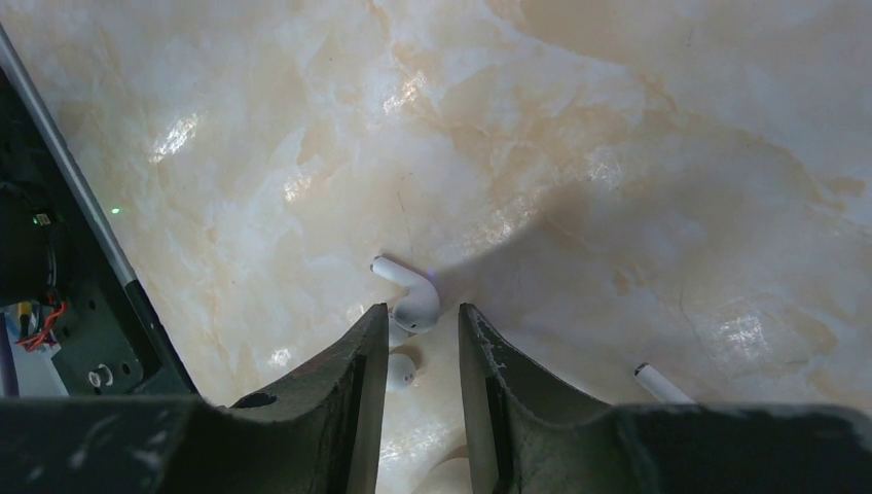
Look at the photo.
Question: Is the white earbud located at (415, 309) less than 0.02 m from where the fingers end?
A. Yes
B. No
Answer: A

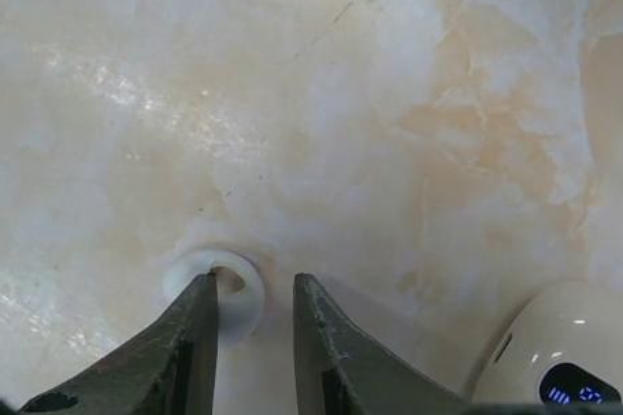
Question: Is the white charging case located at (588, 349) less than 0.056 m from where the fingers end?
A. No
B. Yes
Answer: A

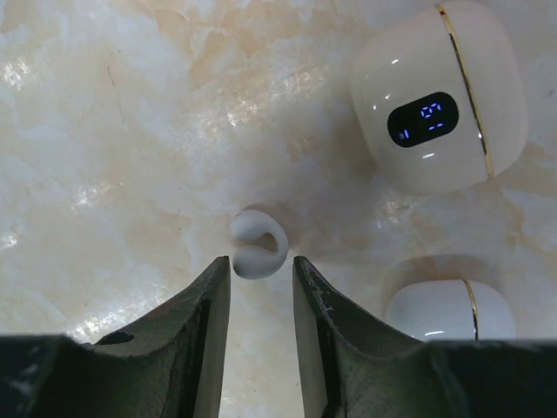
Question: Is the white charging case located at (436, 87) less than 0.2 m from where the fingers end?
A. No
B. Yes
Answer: B

